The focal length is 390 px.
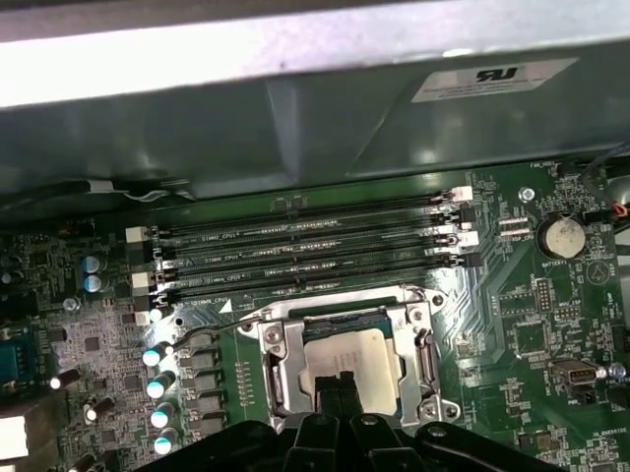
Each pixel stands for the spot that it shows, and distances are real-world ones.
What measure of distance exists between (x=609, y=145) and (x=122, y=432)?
26.5 centimetres

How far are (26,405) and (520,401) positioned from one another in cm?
22.8

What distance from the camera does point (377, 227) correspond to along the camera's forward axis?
190mm

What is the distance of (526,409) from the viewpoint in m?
0.194

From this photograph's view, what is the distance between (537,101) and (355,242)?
104 millimetres

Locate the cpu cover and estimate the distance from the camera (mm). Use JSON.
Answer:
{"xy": [278, 372], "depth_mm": 183}

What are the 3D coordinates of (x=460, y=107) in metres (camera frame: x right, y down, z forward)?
(0.037, -0.034, 0.098)

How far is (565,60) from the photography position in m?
0.076

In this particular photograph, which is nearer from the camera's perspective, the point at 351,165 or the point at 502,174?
the point at 351,165

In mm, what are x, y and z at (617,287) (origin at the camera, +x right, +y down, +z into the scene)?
(155, 24, 197)

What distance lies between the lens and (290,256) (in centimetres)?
18.8

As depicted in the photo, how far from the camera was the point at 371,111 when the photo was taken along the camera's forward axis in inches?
3.71

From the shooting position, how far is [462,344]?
0.632 ft

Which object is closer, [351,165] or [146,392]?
[351,165]

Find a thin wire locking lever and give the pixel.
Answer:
[203, 329]

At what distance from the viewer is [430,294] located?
19.1 cm

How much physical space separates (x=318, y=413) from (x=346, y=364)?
7.1 cm

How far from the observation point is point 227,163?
0.138 metres

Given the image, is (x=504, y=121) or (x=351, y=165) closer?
(x=504, y=121)
